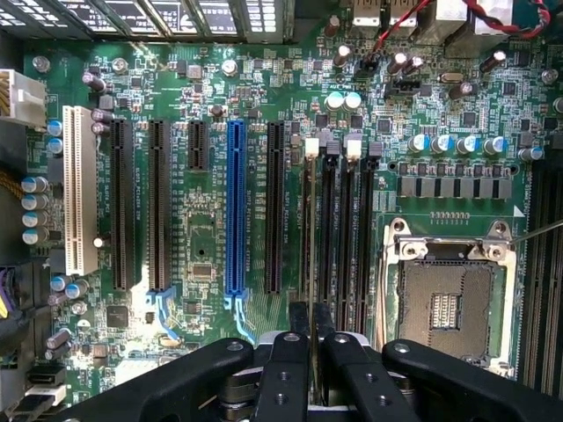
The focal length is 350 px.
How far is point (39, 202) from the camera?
18.0 cm

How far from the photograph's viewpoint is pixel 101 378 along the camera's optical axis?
193mm

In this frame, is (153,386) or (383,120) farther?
(383,120)

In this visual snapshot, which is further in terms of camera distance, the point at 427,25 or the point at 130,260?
the point at 130,260

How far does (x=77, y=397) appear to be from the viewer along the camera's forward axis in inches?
7.64

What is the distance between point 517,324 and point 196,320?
0.589 ft

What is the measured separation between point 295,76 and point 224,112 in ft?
0.137

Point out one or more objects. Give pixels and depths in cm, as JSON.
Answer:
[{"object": "ram", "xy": [309, 228], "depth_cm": 18.4}, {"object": "empty processor socket", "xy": [449, 303], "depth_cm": 18.9}]

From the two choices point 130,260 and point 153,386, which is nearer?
point 153,386

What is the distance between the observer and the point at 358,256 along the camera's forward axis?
0.186 m

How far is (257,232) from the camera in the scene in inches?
7.40

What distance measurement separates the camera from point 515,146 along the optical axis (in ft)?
0.605

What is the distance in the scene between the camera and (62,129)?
0.176 m

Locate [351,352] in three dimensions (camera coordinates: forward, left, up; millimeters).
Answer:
(103, -21, -41)

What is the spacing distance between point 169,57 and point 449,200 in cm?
16.8

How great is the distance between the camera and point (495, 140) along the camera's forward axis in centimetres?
17.6

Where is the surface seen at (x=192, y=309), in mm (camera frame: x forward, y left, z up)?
(191, 49, -52)

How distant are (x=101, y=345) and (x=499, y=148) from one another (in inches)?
9.37
